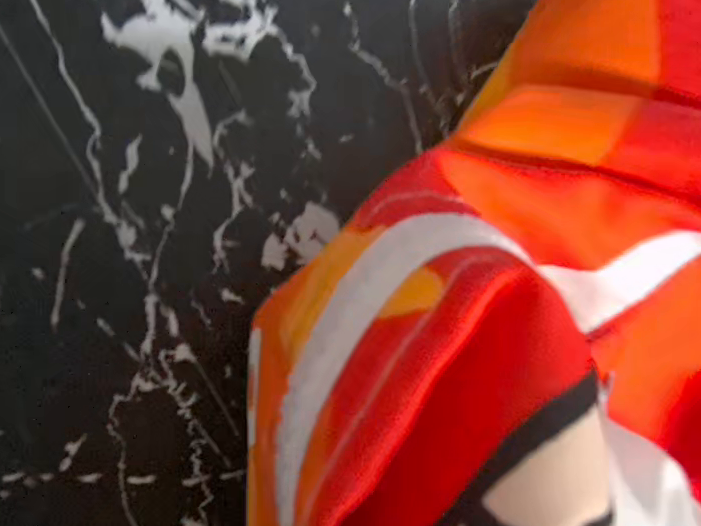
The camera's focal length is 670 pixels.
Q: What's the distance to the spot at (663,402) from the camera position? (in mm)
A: 194 millimeters
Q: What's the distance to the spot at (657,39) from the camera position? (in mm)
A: 177 millimeters
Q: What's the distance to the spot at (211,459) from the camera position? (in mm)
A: 138 millimeters
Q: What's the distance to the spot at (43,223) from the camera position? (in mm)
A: 130 millimeters
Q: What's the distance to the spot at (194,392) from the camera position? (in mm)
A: 139 millimeters
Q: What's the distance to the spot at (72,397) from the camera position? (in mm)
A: 125 millimeters
